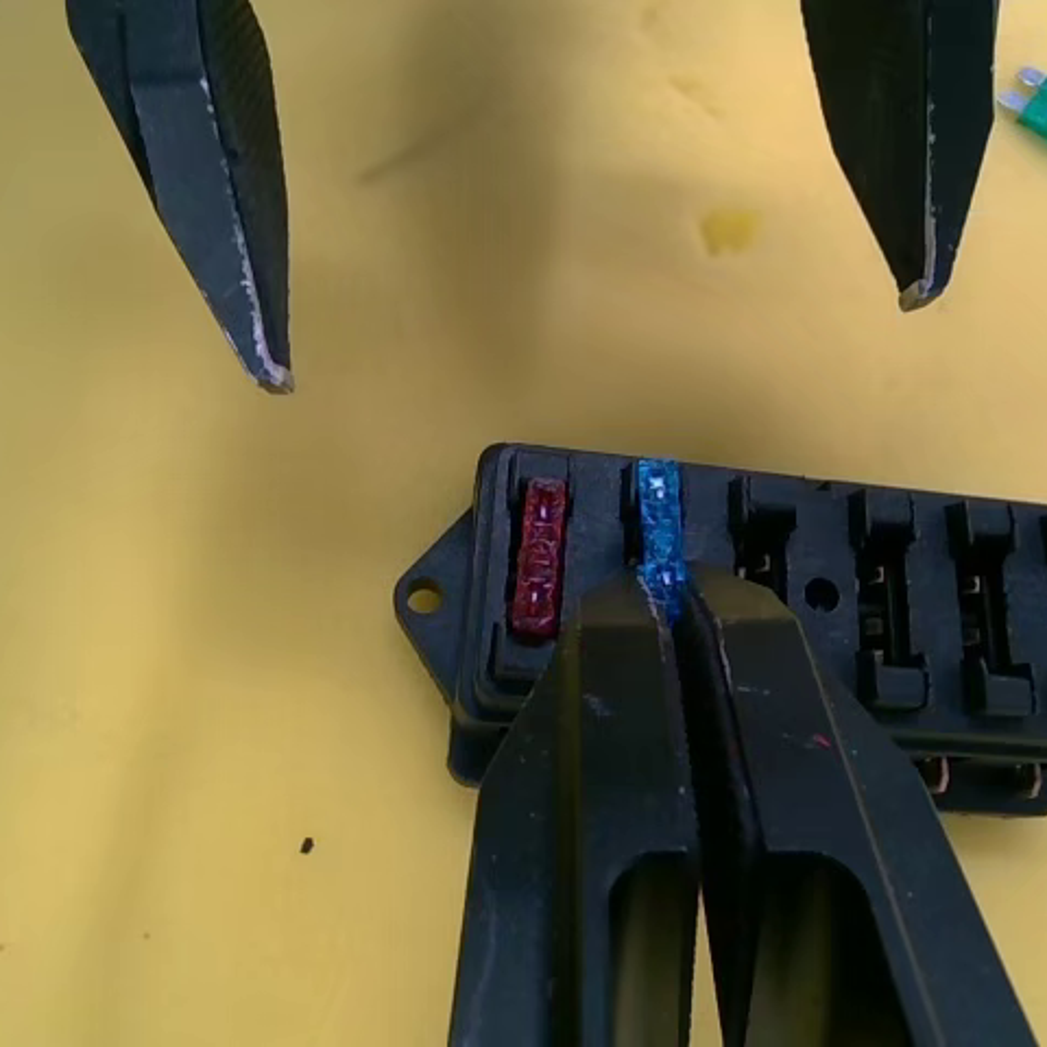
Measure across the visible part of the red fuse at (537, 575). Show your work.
Actual span ≈ 2.1 cm
Opposite edges: (531, 637), (547, 478)
Span in pixels = √((547 - 531)² + (637 - 478)²) = 160 px
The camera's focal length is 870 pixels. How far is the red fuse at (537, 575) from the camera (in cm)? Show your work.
Distance from the camera = focal length × actual span / span in pixels = 870 × 2.1 / 160 = 11.4 cm
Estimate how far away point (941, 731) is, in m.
0.111
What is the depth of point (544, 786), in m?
0.066
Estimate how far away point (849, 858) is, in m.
0.059
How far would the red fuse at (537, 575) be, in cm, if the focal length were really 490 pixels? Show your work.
Distance from the camera = focal length × actual span / span in pixels = 490 × 2.1 / 160 = 6.4 cm
